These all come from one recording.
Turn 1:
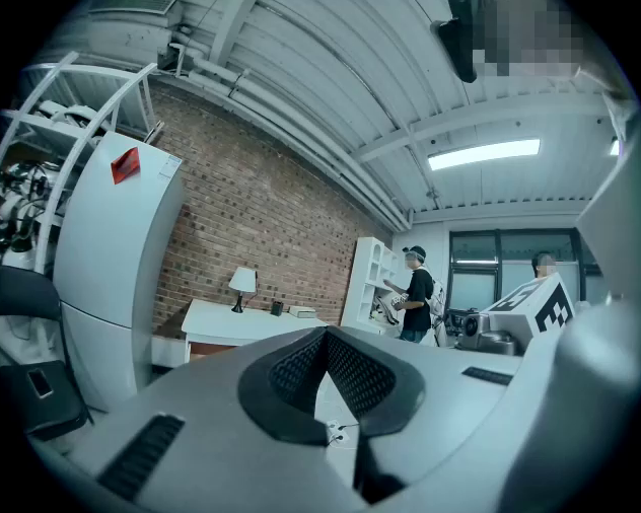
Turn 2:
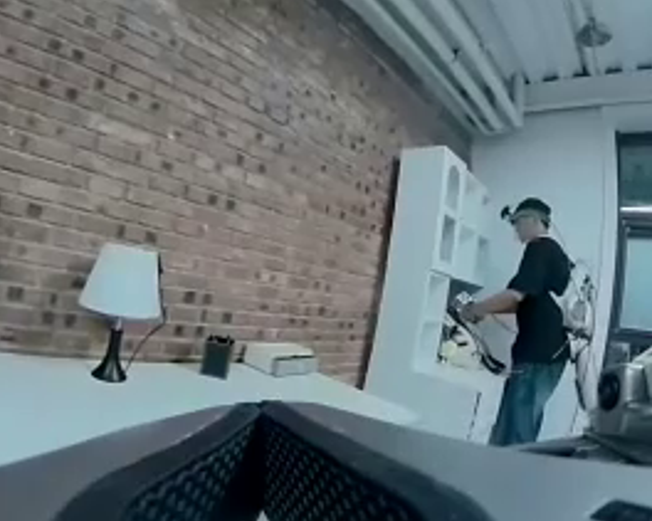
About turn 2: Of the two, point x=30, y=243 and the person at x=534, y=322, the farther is the person at x=534, y=322.
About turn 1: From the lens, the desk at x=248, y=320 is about 1.03 meters away.
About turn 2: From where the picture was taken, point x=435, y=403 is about 1.78 meters away.
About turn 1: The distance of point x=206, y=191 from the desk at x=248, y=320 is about 1.12 meters.
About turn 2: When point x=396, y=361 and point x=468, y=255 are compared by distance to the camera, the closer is point x=396, y=361.
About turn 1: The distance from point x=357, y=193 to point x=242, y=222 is 1.61 meters.
